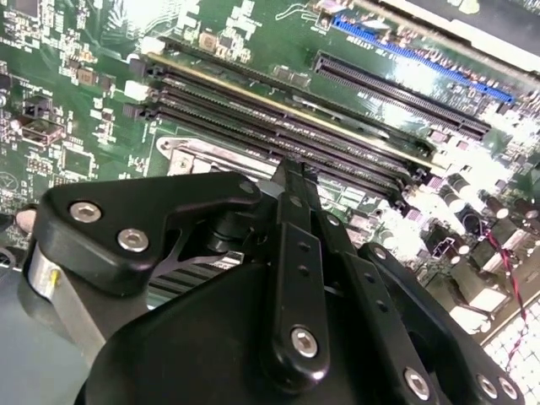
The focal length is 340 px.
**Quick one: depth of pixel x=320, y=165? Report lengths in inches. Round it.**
7 inches.

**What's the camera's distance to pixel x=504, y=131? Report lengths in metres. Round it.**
0.17 metres.

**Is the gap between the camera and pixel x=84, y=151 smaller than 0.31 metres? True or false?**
True.

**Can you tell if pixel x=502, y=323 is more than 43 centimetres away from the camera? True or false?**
False.

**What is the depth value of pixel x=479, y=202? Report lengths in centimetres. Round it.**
19 centimetres.

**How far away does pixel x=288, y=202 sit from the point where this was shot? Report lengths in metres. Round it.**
0.11 metres.

